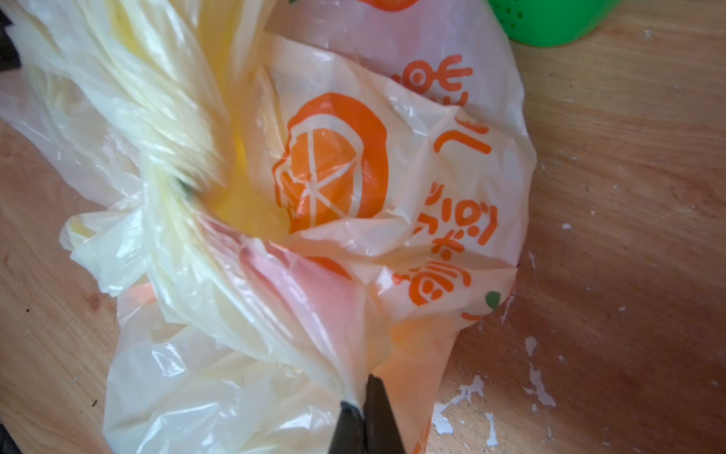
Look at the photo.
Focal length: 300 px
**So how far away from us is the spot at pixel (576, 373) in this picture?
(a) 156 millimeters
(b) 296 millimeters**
a

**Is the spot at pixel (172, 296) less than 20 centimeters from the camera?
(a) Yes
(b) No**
a

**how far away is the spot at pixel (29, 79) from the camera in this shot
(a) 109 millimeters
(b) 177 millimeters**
a

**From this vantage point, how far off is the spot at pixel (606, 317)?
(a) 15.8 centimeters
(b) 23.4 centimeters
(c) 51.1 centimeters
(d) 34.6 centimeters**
a

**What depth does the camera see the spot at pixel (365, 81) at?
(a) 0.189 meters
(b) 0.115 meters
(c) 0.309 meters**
b

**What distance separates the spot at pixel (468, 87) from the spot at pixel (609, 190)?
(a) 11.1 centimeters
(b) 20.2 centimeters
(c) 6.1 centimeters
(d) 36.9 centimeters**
a

